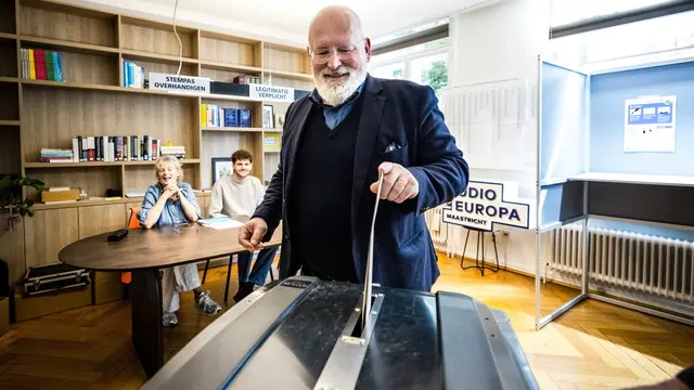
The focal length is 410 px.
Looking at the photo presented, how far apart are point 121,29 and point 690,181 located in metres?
4.84

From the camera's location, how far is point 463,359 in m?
0.60

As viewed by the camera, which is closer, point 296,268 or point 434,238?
point 296,268

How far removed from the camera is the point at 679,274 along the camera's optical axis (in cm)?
300

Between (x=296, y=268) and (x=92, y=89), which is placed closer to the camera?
(x=296, y=268)

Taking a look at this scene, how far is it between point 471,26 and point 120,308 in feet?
14.1

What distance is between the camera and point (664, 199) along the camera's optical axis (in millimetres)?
2965

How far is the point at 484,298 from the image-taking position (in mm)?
3434

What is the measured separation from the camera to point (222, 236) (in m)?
2.62

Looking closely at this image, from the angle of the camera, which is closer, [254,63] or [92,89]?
[92,89]

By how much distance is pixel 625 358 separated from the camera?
2441mm

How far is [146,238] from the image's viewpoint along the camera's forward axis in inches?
100

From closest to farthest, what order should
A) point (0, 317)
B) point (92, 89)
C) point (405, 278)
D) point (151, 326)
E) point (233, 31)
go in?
point (405, 278) < point (151, 326) < point (0, 317) < point (92, 89) < point (233, 31)

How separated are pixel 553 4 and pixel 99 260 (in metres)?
4.05

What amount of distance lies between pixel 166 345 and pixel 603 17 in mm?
4125

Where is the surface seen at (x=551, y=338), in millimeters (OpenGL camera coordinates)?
(1357, -954, -2709)

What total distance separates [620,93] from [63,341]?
14.7ft

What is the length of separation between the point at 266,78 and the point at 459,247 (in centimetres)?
309

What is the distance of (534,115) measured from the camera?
3807mm

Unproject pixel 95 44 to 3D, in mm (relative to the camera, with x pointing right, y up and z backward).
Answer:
(-2368, 1417, -3850)

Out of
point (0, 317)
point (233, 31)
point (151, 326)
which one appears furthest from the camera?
point (233, 31)

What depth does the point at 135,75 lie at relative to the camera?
12.9 feet

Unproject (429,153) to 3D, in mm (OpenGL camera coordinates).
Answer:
(235, 118, -1154)
